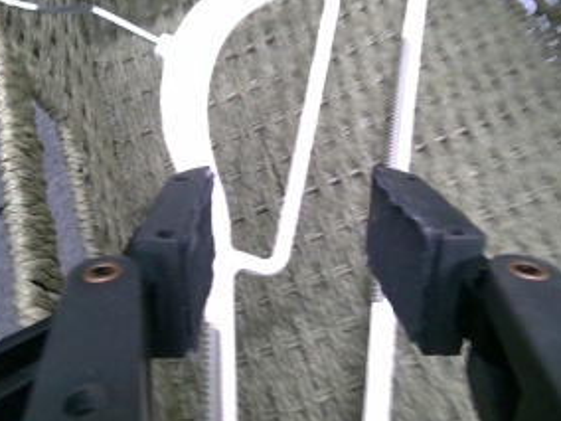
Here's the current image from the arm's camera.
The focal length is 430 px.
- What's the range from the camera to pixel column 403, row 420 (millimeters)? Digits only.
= 195
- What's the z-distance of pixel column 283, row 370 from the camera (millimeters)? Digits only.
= 205
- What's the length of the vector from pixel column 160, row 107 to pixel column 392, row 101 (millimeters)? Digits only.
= 135
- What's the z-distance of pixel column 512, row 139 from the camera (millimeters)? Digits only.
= 232
